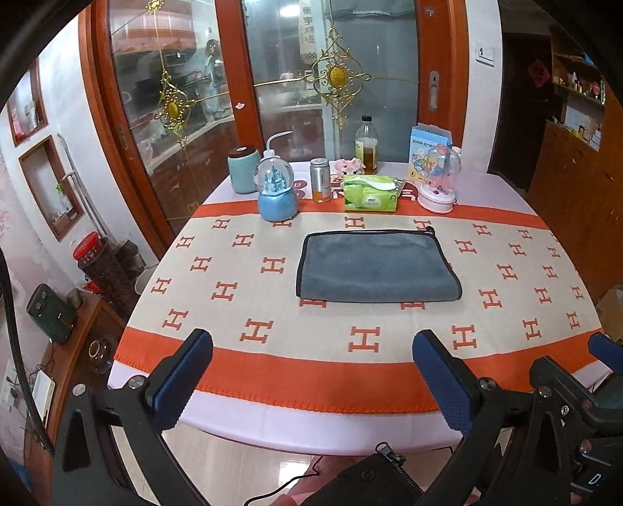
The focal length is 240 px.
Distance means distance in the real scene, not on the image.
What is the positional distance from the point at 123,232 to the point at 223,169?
34.90 inches

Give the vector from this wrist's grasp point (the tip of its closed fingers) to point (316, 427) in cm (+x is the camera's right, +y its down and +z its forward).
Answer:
(0.9, 18.5, 13.7)

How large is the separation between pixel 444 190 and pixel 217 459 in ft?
4.378

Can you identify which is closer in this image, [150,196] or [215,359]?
[215,359]

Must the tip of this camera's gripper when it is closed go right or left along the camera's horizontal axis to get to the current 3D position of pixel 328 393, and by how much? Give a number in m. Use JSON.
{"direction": "right", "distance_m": 0.026}

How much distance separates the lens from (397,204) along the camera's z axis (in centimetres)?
61.2

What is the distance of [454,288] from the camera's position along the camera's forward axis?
1.213 feet

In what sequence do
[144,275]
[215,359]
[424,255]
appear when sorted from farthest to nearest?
1. [144,275]
2. [424,255]
3. [215,359]

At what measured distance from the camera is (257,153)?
0.668 metres

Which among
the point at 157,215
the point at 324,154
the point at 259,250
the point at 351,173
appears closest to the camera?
the point at 259,250

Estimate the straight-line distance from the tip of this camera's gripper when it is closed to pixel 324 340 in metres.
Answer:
0.247

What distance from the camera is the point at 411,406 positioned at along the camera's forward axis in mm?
268

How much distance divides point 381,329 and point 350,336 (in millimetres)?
51

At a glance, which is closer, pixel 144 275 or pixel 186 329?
pixel 186 329

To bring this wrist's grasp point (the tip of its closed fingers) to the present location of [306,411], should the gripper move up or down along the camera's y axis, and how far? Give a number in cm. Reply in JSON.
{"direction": "down", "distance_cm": 16.8}

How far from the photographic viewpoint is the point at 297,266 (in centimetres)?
48.1

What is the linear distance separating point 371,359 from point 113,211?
5.294 feet

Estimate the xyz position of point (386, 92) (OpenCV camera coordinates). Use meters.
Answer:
(0.277, -0.621, 0.677)

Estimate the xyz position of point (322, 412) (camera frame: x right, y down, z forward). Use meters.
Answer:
(0.017, 0.203, 0.282)

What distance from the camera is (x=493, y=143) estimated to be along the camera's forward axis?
2.250ft

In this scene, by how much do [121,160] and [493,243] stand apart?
62.39 inches

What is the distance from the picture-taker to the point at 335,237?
51.4cm

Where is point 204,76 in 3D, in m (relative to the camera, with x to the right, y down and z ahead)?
(-0.427, -0.759, 0.679)

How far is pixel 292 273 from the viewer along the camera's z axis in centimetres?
46.8

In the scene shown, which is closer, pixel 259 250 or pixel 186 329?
pixel 186 329

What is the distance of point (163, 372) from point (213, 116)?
1.047 metres

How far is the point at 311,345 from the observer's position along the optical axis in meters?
0.357
